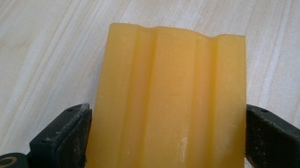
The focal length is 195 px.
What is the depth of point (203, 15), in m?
0.14
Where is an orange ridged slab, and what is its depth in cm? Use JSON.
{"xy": [172, 120], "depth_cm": 7.7}
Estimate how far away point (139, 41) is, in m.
0.09
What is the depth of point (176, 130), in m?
0.08
